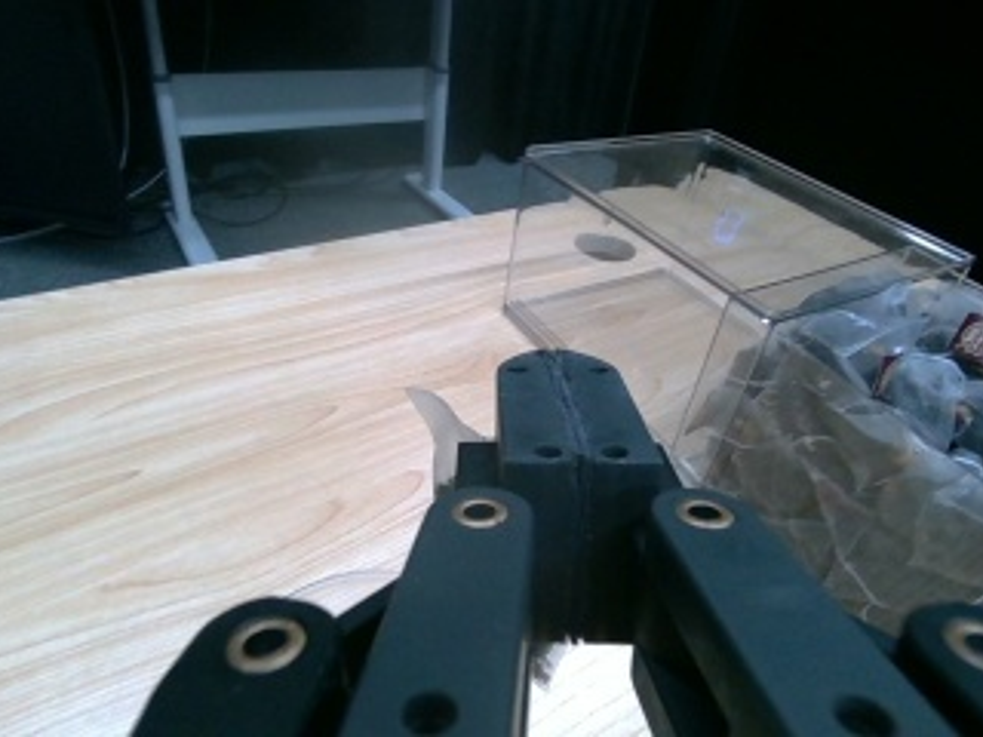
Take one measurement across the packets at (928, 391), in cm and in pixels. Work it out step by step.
Real size ≈ 3.5 cm
Edge pixels: (892, 358), (957, 418)
Size in pixels = √((957 − 892)² + (418 − 358)²) = 88 px
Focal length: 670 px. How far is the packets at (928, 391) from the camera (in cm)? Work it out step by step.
Distance = focal length × real size ÷ size in pixels = 670 × 3.5 ÷ 88 = 26.6 cm
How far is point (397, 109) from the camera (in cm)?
185.0
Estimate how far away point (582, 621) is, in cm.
8.3
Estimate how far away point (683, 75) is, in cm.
140.7
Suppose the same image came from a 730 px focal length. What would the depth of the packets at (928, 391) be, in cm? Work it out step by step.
Distance = focal length × real size ÷ size in pixels = 730 × 3.5 ÷ 88 = 29.0 cm
